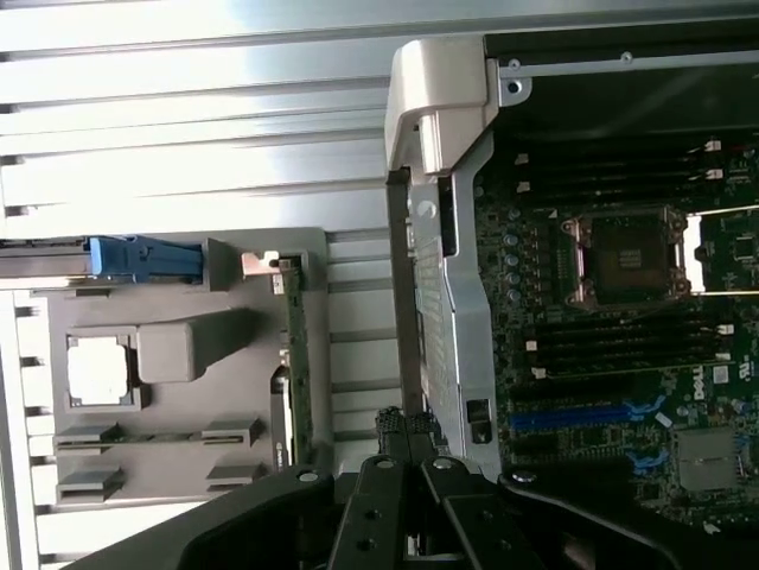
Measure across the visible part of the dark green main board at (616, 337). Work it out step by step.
True size ≈ 26.7 cm
Edge pixels: (616, 140), (616, 488)
Apparent size = 488 - 140 = 348 px
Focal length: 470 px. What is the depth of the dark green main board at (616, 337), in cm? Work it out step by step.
Depth = focal length · true size / apparent size = 470 · 26.7 / 348 = 36.1 cm
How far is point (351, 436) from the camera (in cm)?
37.3
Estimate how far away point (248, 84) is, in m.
0.365
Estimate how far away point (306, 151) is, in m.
0.366
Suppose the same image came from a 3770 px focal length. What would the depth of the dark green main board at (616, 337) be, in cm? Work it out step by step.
Depth = focal length · true size / apparent size = 3770 · 26.7 / 348 = 289.2 cm
